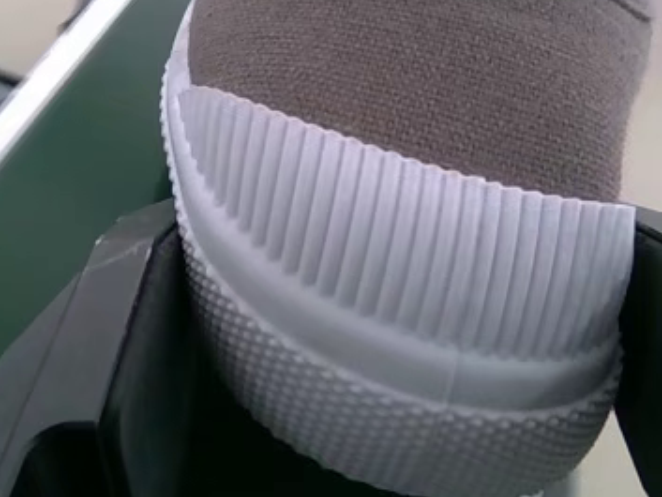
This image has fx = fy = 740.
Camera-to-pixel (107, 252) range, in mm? Approx. 83 millimeters
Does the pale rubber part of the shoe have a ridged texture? Yes, the pale rubber part has raised ridges.
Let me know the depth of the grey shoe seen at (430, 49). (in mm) Approx. 77 millimeters
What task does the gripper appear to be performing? Grasping or handling a shoe
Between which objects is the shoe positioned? Between the dark gripper jaws
